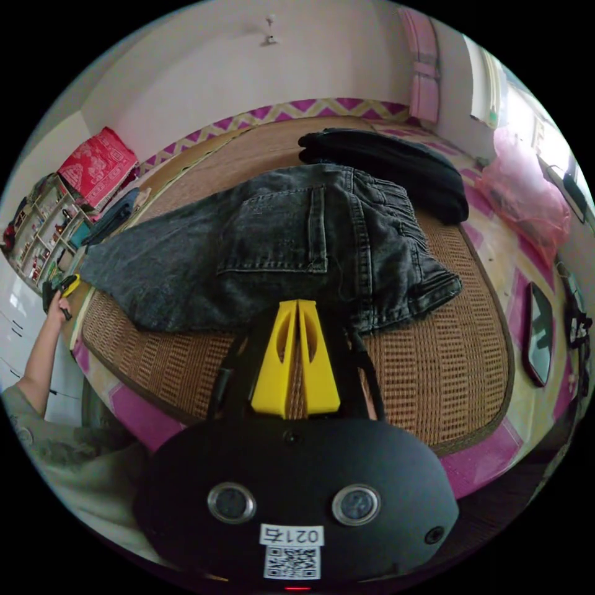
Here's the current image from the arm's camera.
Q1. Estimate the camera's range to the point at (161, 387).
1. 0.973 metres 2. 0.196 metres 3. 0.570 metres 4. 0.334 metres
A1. 2

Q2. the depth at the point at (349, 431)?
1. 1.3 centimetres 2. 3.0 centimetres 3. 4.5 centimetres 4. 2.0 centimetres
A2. 3

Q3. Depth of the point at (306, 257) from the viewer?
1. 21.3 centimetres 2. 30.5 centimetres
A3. 1

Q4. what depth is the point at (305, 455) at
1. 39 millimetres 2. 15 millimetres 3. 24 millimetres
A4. 1

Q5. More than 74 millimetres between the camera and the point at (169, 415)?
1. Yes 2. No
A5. 1

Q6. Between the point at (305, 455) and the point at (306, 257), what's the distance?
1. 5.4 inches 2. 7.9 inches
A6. 2

